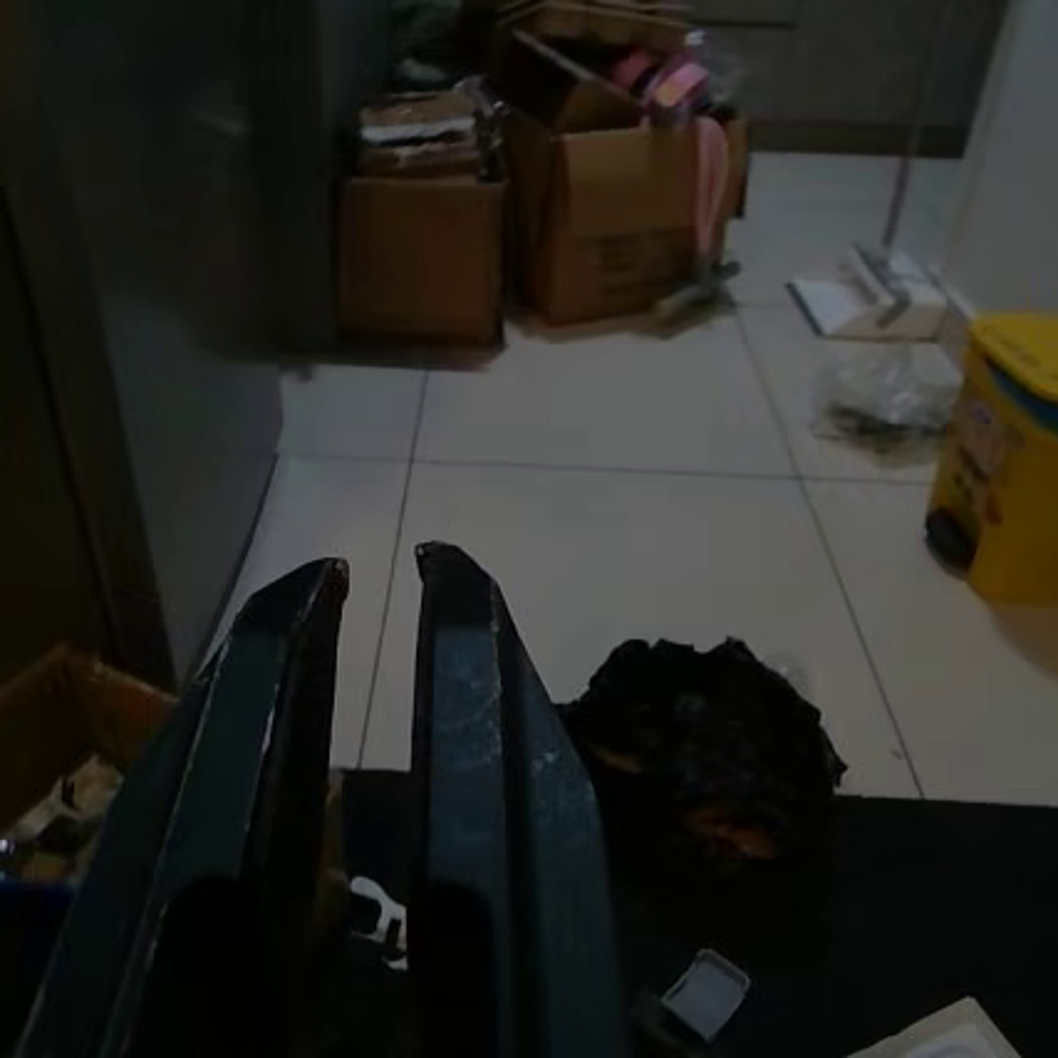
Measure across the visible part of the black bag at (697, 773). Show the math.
Physical size ≈ 27.6 cm
Opposite edges: (591, 677), (819, 883)
Apparent size = √((819 - 591)² + (883 - 677)²) = 307 px
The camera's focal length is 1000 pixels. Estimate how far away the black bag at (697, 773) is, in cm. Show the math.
Depth = focal length · physical size / apparent size = 1000 · 27.6 / 307 = 89.9 cm
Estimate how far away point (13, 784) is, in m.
0.877
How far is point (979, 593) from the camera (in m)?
1.266
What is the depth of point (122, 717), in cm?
88.9
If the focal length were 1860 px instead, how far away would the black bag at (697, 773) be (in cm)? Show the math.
Depth = focal length · physical size / apparent size = 1860 · 27.6 / 307 = 167.2 cm
